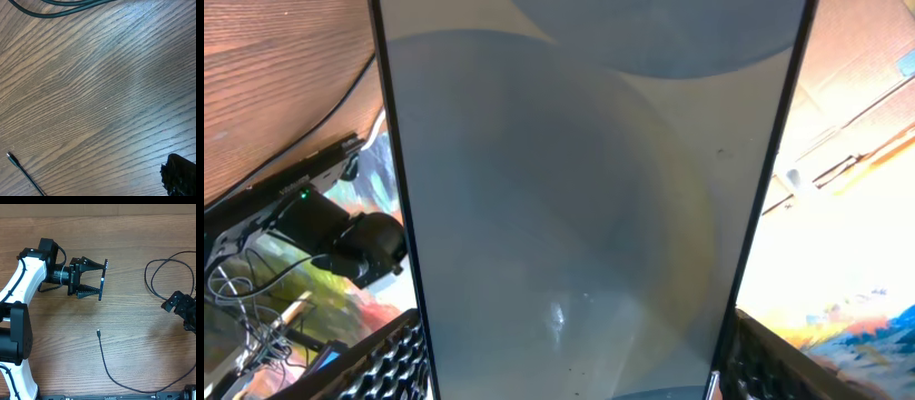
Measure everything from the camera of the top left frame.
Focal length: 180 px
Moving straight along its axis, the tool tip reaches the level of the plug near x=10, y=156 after 18 cm.
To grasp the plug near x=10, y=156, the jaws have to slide left.
